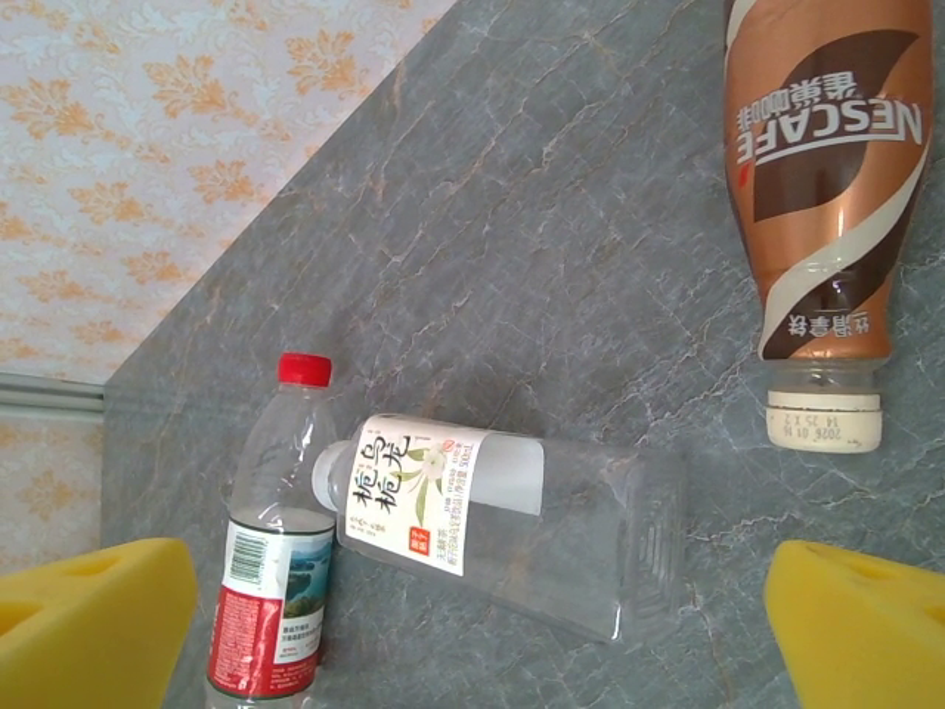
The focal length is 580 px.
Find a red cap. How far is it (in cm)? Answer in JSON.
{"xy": [310, 370], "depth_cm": 34.5}
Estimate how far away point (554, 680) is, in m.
0.250
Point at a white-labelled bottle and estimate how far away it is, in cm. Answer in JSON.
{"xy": [566, 538], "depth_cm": 20.4}
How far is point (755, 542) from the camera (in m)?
0.209
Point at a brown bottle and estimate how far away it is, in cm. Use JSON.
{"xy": [829, 77], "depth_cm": 16.4}
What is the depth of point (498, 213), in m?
0.320
